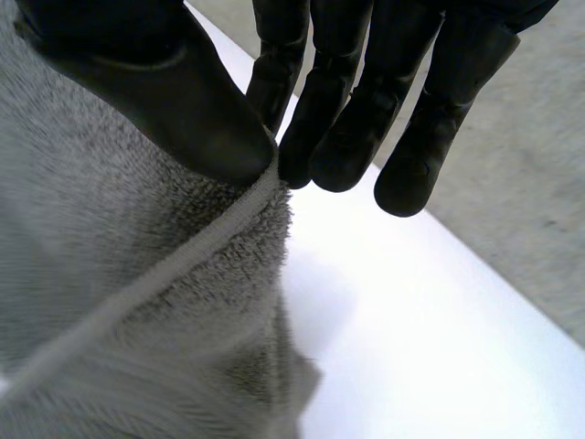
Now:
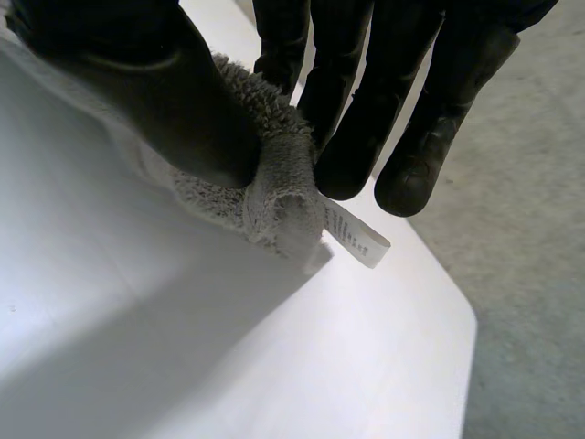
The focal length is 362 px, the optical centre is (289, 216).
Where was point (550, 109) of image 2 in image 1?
out of view
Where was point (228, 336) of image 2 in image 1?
out of view
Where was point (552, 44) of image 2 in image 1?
out of view
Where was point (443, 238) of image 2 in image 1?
[556, 293]
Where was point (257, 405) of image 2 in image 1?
out of view
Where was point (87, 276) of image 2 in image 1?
out of view
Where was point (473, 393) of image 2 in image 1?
out of view
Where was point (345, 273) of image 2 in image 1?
[453, 377]
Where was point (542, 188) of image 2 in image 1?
out of view
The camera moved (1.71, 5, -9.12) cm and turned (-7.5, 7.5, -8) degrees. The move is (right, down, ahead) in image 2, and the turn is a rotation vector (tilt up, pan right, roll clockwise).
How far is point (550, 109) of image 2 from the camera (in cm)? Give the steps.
In image 1: out of view, so can't triangulate
Depth by eye ≈ 54.4 cm
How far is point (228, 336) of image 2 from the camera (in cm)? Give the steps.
In image 1: out of view, so can't triangulate
Depth by eye ≈ 30.5 cm
